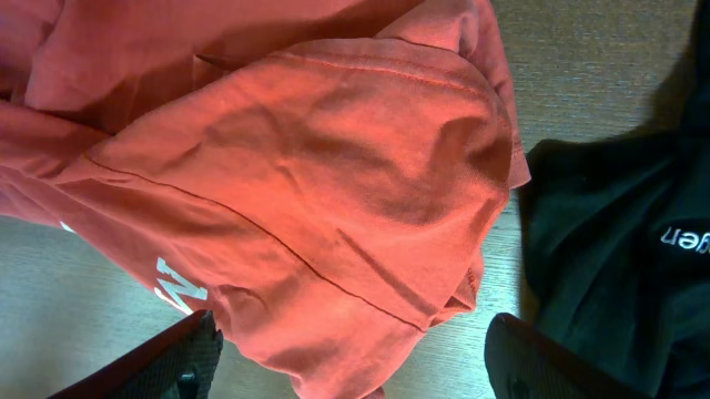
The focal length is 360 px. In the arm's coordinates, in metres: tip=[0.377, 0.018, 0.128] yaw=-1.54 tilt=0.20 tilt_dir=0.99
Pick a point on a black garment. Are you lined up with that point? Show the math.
Black garment: at (615, 198)
Going straight down, the gripper lands at: (389, 187)
Error right in the picture ≈ 0.117 m
Error up in the picture ≈ 0.005 m, after correcting for the viewing angle (in raw pixels, the point is below the landing spot)
Picture right, in the arm's axes = (cos(yaw), sin(yaw)) = (cos(-1.54), sin(-1.54)) = (0.031, -1.000)
Picture up, in the arm's axes = (-sin(yaw), cos(yaw)) = (1.000, 0.031)
Move = error right × picture right + error up × picture up = 0.117 × (0.031, -1.000) + 0.005 × (1.000, 0.031) = (0.009, -0.117) m
Goal = tip + move = (0.377, 0.018) + (0.009, -0.117) = (0.386, -0.099) m
Distance to move = √(0.009² + (-0.117)²) = 0.117 m
Lined up (within 0.02 m)? 0.117 ≥ 0.02, so no
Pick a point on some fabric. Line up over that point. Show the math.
Fabric: at (151, 84)
Going straight down, the gripper lands at: (389, 187)
Error right in the picture ≈ -0.150 m
Error up in the picture ≈ 0.061 m
Picture right, in the arm's axes = (cos(yaw), sin(yaw)) = (cos(-1.54), sin(-1.54)) = (0.031, -1.000)
Picture up, in the arm's axes = (-sin(yaw), cos(yaw)) = (1.000, 0.031)
Move = error right × picture right + error up × picture up = -0.150 × (0.031, -1.000) + 0.061 × (1.000, 0.031) = (0.056, 0.152) m
Goal = tip + move = (0.377, 0.018) + (0.056, 0.152) = (0.433, 0.170) m
Distance to move = √(0.056² + 0.152²) = 0.162 m
Already lined up (within 0.02 m)? 0.162 ≥ 0.02, so no
